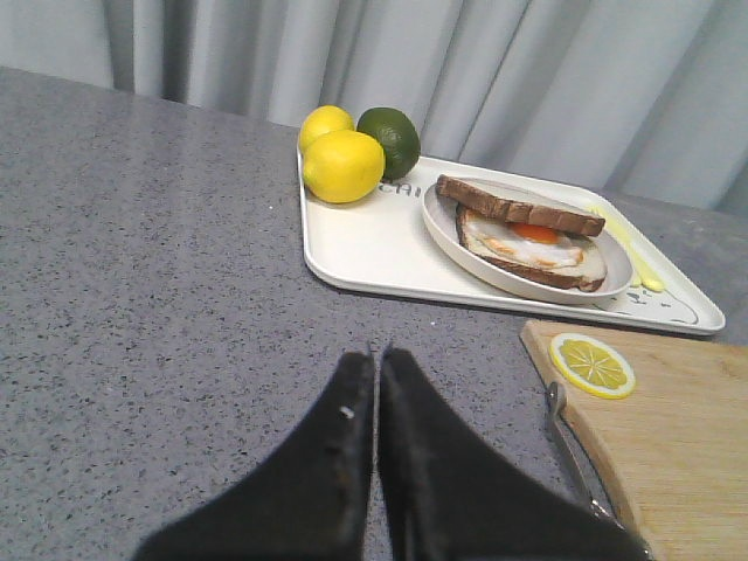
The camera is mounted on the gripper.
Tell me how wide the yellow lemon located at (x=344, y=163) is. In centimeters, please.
About 7.4 cm.
